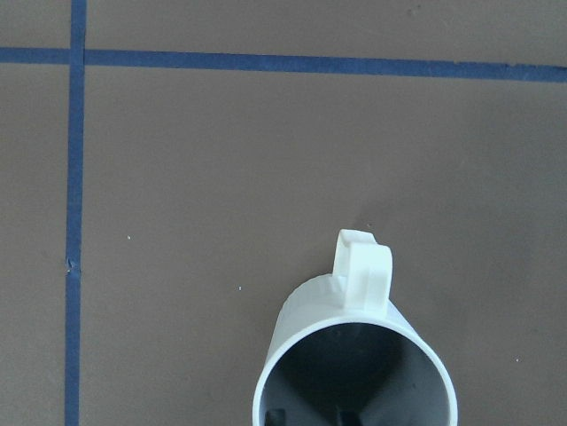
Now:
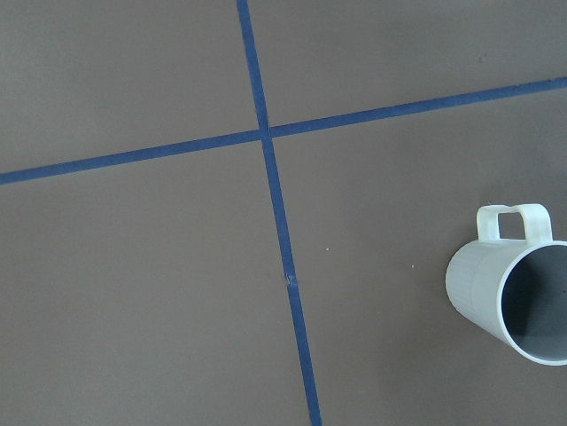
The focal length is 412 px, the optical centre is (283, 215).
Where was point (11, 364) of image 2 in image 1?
out of view
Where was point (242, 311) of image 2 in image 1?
[2, 292]
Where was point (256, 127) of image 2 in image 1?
[66, 45]
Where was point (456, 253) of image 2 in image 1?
[300, 285]
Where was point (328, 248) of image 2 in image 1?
[130, 237]
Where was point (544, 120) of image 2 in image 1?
[482, 124]
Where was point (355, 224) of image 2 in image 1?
[174, 213]
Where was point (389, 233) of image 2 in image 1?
[217, 236]
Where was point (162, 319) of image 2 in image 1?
out of view
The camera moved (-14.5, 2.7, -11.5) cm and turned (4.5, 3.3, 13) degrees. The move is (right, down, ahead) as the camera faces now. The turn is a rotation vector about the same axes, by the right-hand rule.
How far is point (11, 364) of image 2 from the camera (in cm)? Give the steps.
In image 1: out of view, so can't triangulate
Depth ≈ 36.7 cm
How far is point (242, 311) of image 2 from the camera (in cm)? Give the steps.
In image 1: (2, 292)
Lens distortion: small
Corrected for the turn = (2, 292) rotated by (-4.5, -3.3, -13) degrees = (-11, 399)
Parallax in x = -11 - 242 = -253 px
Pixels from centre = -11 - 283 = -294 px
Depth = (focal length × move right - pixels from centre × move ahead) / parallax = (412 × (-14.5) - (-294) × (-11.5)) / (-253) = (-5974 - 3381) / (-253) = -9355 / (-253) = 37.0 cm
